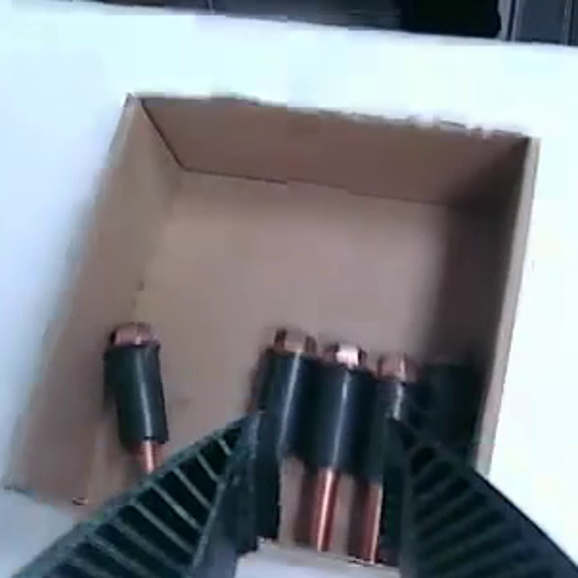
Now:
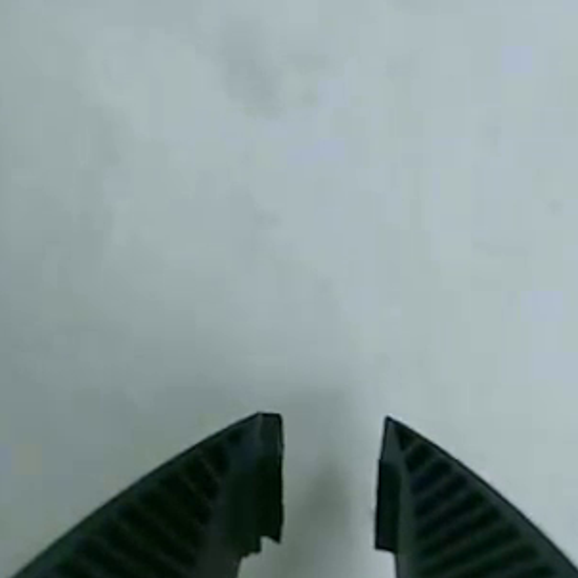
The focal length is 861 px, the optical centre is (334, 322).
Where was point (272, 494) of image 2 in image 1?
on the gripper
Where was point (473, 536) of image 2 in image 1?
on the gripper
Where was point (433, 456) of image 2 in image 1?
on the gripper
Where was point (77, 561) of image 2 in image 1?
on the gripper
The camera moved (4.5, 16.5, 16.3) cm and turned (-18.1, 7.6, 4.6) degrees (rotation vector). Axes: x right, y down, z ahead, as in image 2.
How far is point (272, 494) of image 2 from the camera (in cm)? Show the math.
Match in image 1: it moves with the camera, so can't triangulate
Depth ≈ 12.8 cm
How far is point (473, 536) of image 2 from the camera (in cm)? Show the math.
Match in image 1: it moves with the camera, so can't triangulate
Depth ≈ 10.5 cm
